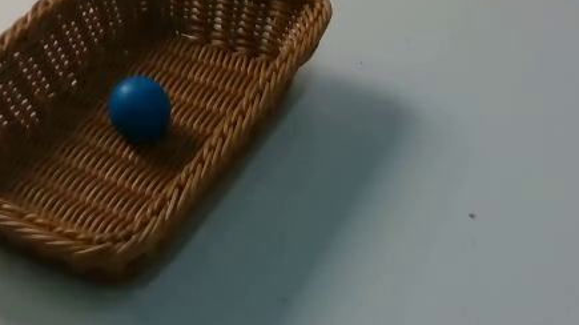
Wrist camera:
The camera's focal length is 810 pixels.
Distance (the ball at pixel (x=140, y=107), the basket at pixel (x=71, y=169)): 65 mm.
width (the ball at pixel (x=140, y=107)): 43 mm.
